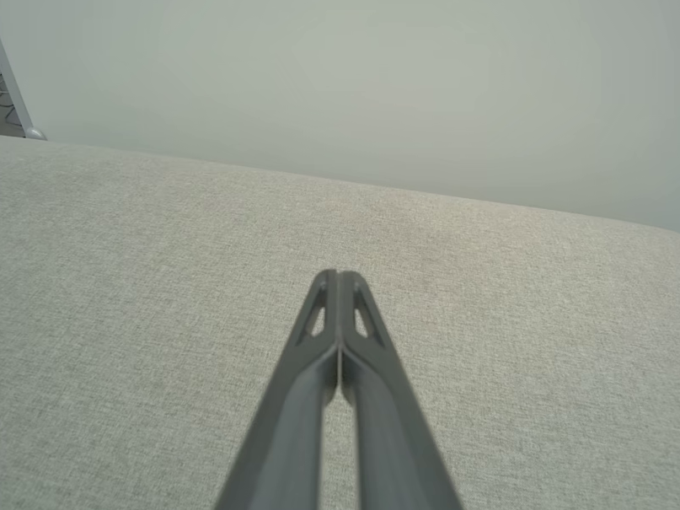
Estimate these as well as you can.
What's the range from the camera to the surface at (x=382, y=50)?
About 55.1 centimetres.
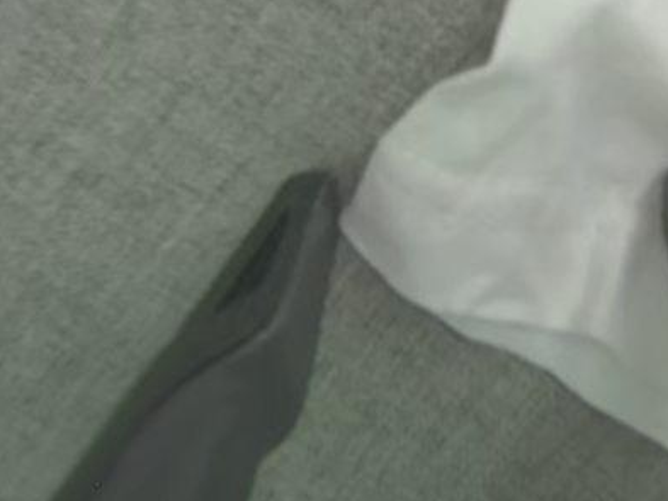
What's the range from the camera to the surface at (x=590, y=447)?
About 10.4 centimetres.
